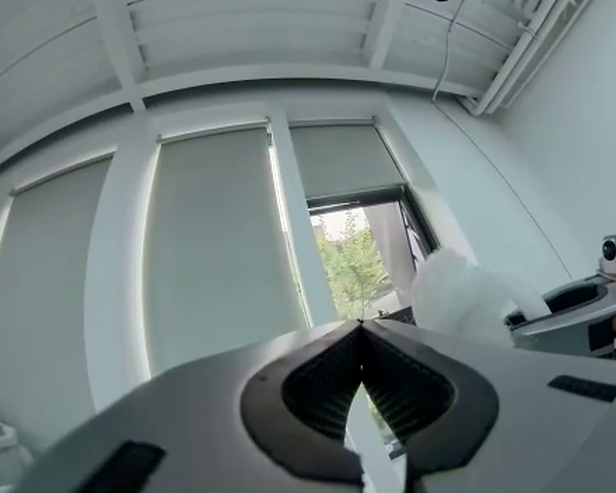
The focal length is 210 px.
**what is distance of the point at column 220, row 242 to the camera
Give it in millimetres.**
1021 mm

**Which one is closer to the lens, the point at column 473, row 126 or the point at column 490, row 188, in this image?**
the point at column 490, row 188

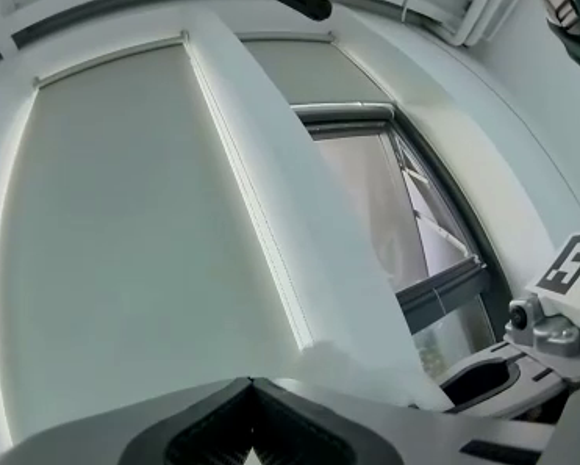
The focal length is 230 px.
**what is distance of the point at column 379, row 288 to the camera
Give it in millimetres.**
355 mm

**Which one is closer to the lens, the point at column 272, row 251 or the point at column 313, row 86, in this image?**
the point at column 272, row 251

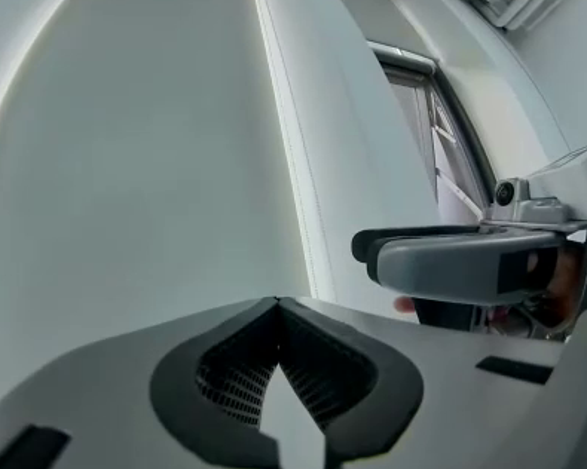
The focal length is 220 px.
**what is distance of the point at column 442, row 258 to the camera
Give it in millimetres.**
102 mm

